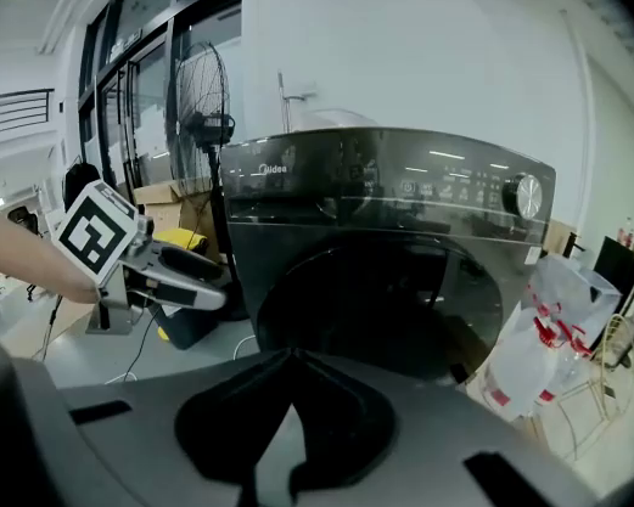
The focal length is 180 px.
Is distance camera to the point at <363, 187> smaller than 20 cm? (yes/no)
No
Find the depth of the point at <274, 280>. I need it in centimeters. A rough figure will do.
34 cm
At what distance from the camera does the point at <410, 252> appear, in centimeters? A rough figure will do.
25 cm
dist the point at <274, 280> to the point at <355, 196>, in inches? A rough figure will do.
8 in
